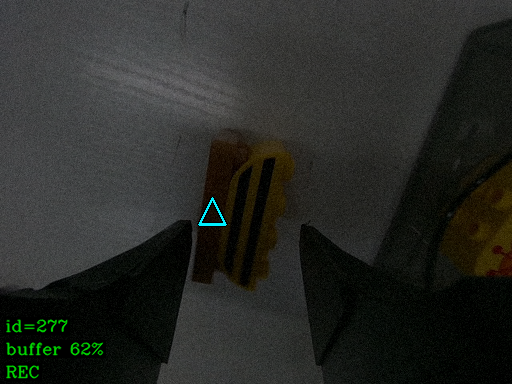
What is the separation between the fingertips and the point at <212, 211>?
2.8 centimeters

